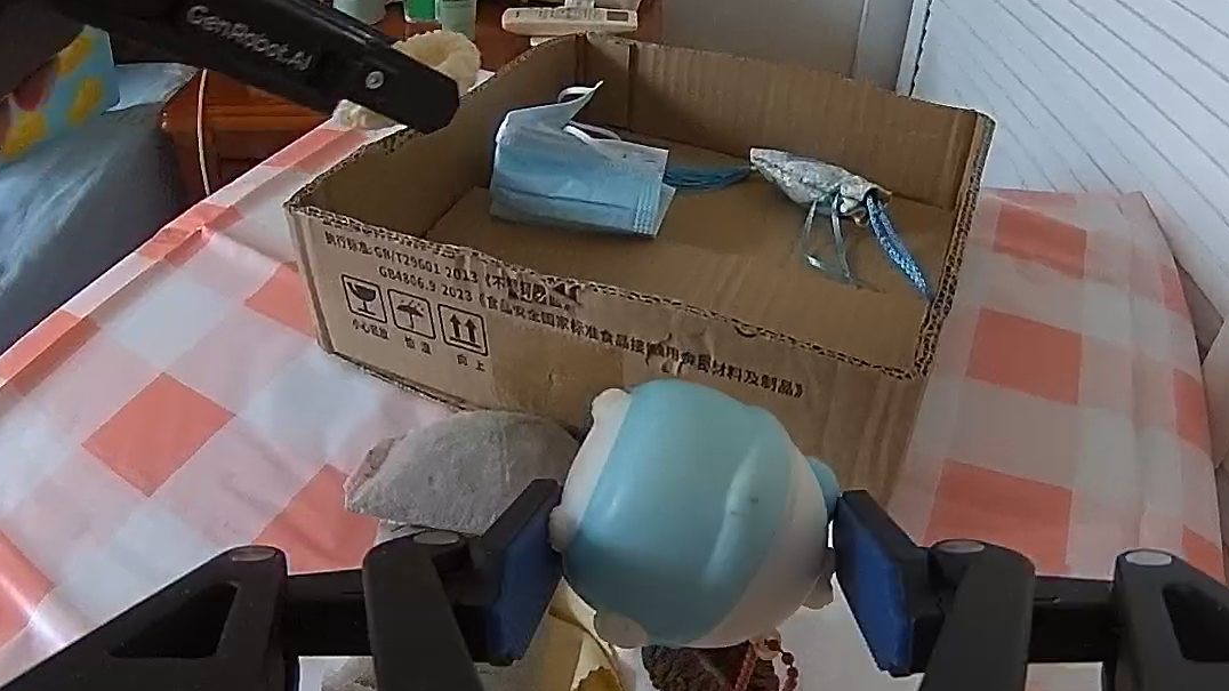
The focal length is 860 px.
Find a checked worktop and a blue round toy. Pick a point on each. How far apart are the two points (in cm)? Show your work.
Checked worktop: at (103, 427), depth ~ 31.4 cm
Blue round toy: at (692, 528), depth ~ 11.2 cm
Offset across the image ~ 26.7 cm
Depth offset = 31.4 - 11.2 = 20.2 cm
Total distance = sqrt(offset across the image**2 + depth offset**2) = sqrt(26.7**2 + 20.2**2) = 33.5 cm
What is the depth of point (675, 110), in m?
0.509
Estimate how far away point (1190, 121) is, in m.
0.497
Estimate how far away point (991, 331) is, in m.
0.412
